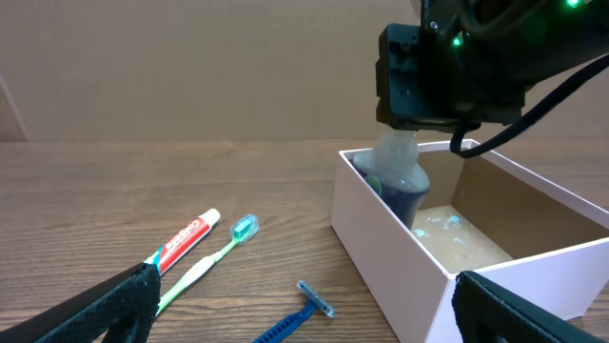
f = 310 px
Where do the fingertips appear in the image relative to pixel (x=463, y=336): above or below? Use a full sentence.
In the image, the fingertips are above pixel (x=463, y=336).
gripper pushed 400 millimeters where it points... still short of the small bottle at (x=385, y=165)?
No.
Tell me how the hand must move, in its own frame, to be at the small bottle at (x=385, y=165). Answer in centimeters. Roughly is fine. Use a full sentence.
Measured from the fingertips in gripper coordinates, the small bottle at (x=385, y=165) lies 7 centimeters to the right, 5 centimeters down and 19 centimeters forward.
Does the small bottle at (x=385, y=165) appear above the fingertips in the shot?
Yes.
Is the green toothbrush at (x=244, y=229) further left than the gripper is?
Yes.
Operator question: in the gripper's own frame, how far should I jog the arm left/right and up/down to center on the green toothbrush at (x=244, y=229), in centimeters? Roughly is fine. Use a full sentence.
To line the gripper up with the green toothbrush at (x=244, y=229) in its own frame, it should move 7 centimeters to the left and 14 centimeters down.
